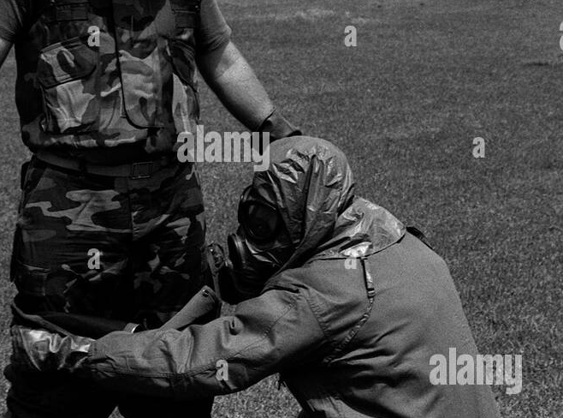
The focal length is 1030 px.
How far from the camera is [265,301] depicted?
138 inches

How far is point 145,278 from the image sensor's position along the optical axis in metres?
4.37

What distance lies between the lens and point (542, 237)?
9.81 metres

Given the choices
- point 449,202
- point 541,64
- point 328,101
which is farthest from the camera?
point 541,64

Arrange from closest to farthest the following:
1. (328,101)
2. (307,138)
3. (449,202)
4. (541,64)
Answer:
(307,138) < (449,202) < (328,101) < (541,64)

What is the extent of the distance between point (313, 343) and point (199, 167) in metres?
8.81

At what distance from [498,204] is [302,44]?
12922mm

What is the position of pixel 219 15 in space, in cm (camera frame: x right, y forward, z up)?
(-28, 468, 88)

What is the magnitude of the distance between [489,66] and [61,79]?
1678cm

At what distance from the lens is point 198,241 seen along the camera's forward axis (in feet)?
14.9

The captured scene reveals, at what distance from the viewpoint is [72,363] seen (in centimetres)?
377

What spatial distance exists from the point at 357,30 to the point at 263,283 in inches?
865

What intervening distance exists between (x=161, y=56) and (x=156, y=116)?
268 mm

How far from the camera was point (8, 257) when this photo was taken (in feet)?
29.7

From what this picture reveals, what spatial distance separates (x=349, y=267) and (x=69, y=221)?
129 centimetres

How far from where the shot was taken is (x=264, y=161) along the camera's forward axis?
12.0ft

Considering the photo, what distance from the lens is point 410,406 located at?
3.56 metres

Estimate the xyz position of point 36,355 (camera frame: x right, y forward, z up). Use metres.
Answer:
(-0.92, 3.83, -0.55)

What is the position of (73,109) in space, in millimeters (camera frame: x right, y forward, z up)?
(-845, 4127, 404)

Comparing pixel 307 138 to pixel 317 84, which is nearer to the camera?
pixel 307 138

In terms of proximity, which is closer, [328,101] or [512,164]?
[512,164]

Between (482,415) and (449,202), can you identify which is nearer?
(482,415)

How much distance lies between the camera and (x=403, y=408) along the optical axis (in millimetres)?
3563
